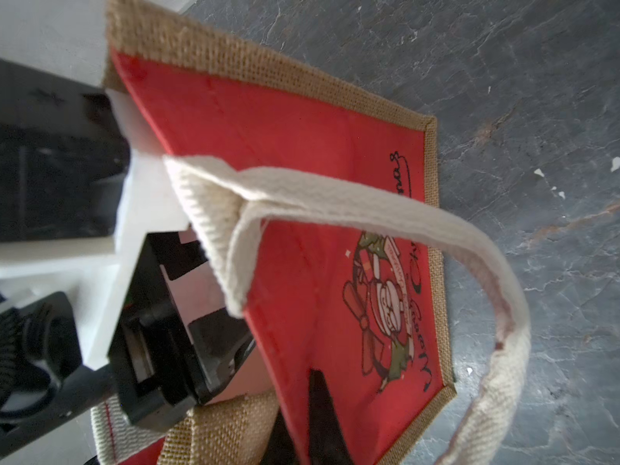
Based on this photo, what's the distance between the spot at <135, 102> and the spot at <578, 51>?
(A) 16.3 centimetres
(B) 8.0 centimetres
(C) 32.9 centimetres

(C) 32.9 centimetres

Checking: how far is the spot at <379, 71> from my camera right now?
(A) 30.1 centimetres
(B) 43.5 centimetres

(A) 30.1 centimetres

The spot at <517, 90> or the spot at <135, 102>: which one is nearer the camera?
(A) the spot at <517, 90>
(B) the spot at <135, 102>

(B) the spot at <135, 102>

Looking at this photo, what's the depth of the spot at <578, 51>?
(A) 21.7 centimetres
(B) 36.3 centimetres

(A) 21.7 centimetres

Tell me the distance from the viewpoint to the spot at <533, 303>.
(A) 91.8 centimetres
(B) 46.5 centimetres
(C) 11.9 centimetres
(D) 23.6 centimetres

(D) 23.6 centimetres

